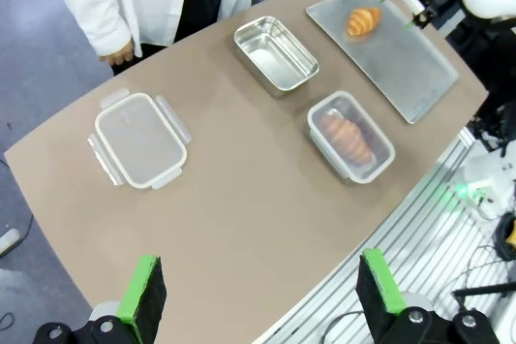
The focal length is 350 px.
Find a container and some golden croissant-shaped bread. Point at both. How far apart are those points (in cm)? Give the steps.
Container: at (282, 64), depth ≈ 79.8 cm
Golden croissant-shaped bread: at (363, 20), depth ≈ 85.6 cm
Gap in the image plane ≈ 26.8 cm
Depth gap = 85.6 − 79.8 = 5.8 cm
Straight-line distance = √(gap in the image plane² + depth gap²) = √(26.8² + 5.8²) = 27.4 cm
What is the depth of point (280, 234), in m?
0.668
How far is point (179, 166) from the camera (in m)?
0.659
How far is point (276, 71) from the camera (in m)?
0.788
